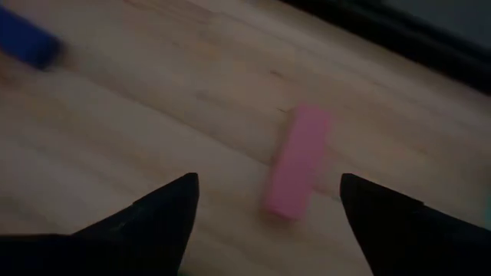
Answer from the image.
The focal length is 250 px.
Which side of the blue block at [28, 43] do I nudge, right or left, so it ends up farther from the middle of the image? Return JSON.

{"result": "right"}

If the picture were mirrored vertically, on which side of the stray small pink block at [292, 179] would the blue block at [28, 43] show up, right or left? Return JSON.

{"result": "left"}

